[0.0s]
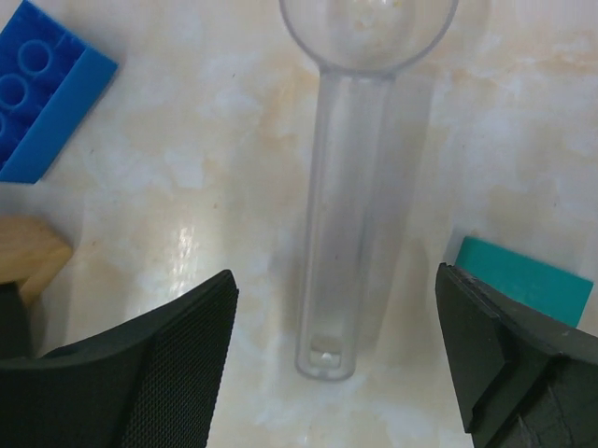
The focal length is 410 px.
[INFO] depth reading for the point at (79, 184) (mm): 189
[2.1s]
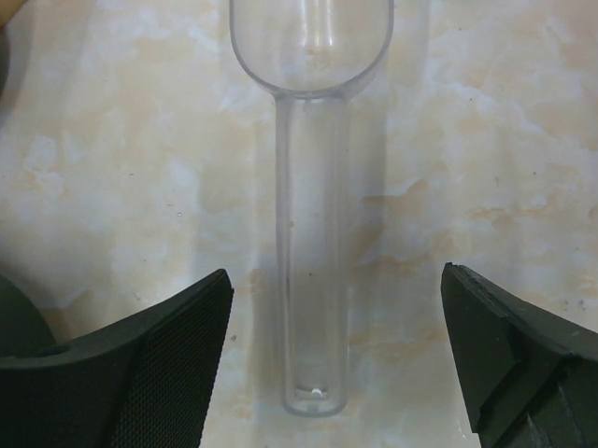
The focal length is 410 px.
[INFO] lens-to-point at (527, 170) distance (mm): 165
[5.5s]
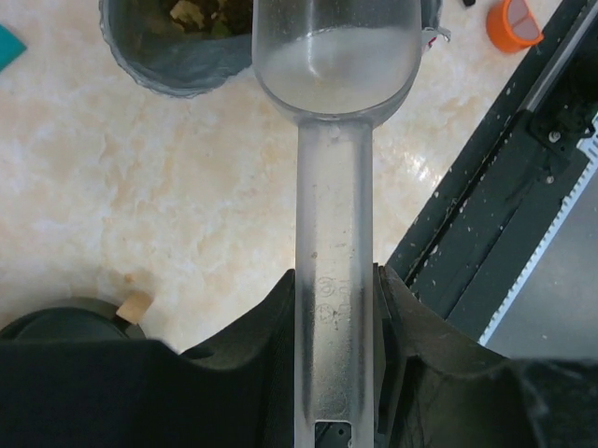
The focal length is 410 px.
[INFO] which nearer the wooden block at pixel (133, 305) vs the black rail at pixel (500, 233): wooden block
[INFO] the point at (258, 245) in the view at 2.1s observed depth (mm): 173
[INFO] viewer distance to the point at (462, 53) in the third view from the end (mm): 161
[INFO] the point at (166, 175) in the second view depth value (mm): 183
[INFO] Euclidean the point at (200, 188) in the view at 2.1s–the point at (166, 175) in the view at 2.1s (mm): 16
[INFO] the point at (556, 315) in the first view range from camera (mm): 146
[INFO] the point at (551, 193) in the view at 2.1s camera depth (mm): 162
